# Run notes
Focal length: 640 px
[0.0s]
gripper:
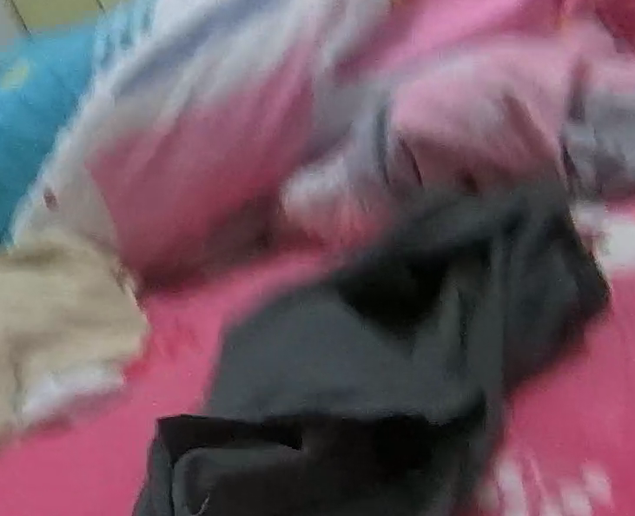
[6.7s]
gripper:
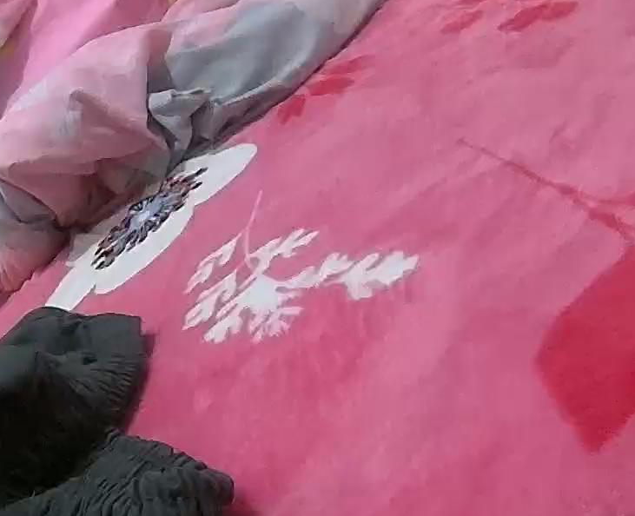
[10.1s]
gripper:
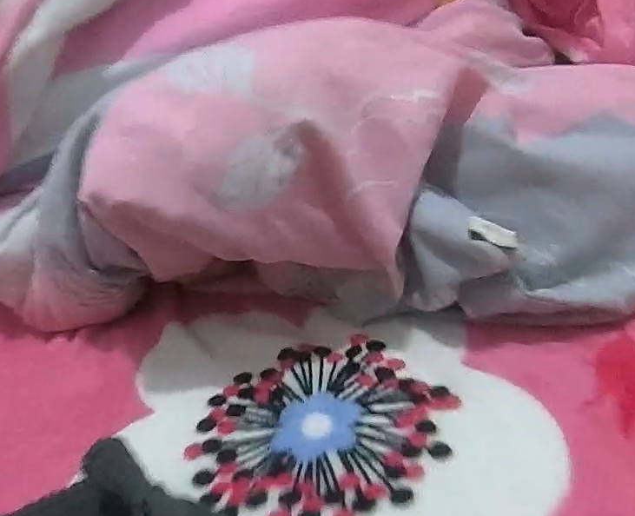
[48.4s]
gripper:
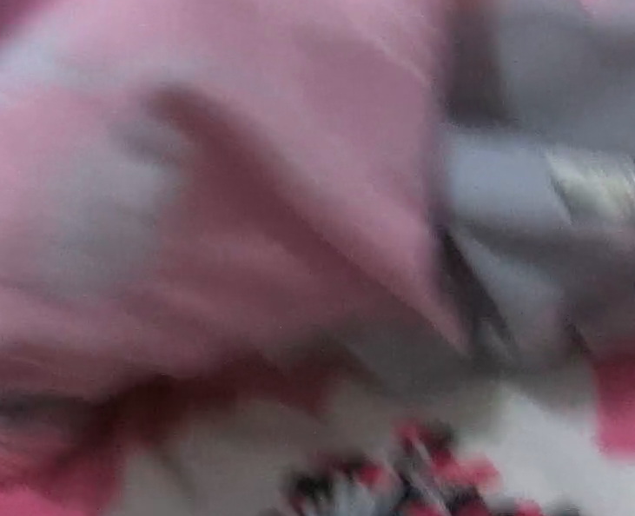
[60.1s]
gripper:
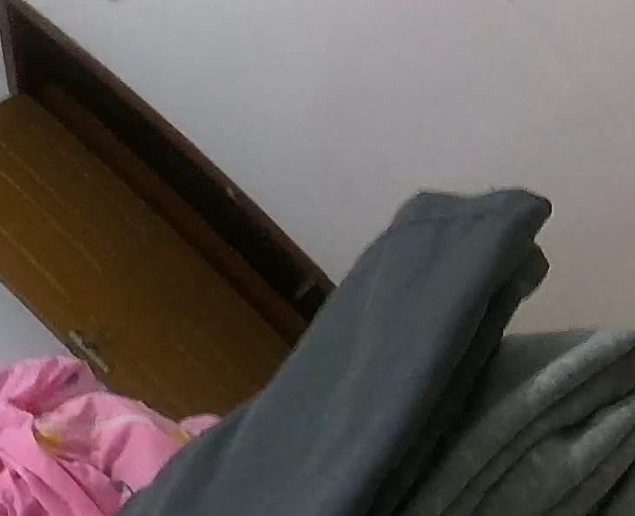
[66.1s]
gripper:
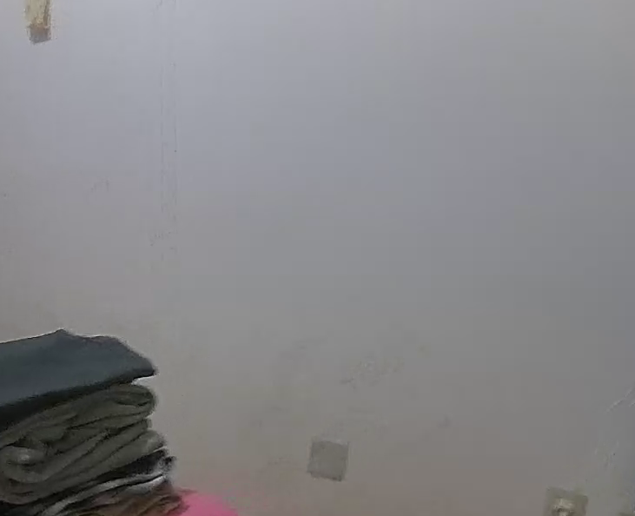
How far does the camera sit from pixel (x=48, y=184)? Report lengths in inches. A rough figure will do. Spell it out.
Sixty-two inches.
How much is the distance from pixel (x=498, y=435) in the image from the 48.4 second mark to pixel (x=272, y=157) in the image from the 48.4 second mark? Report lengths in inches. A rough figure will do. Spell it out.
Four inches.
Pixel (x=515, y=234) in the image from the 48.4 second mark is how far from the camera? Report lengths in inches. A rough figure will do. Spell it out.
Six inches.
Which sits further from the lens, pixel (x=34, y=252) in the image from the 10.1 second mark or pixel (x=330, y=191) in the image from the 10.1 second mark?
Pixel (x=34, y=252) in the image from the 10.1 second mark.
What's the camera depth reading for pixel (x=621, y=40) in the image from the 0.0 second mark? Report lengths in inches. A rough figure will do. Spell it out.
Thirty-three inches.
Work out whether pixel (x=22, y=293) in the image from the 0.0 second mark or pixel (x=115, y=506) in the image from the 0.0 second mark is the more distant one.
Pixel (x=22, y=293) in the image from the 0.0 second mark.
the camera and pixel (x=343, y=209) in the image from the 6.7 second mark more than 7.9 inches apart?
Yes.
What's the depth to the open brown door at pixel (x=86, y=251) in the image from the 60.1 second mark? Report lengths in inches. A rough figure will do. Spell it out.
Ninety-five inches.
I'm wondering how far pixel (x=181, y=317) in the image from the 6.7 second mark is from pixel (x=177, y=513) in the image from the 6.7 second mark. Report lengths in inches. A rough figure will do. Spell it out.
Seven inches.
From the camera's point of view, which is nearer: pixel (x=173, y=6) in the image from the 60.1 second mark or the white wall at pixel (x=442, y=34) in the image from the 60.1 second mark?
The white wall at pixel (x=442, y=34) in the image from the 60.1 second mark.
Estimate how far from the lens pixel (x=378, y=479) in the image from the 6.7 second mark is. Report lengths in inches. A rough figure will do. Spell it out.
Six inches.
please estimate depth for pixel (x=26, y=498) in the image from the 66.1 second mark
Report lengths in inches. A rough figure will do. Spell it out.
Eighteen inches.
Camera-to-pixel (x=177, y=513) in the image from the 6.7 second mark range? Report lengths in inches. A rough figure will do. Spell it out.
Five inches.
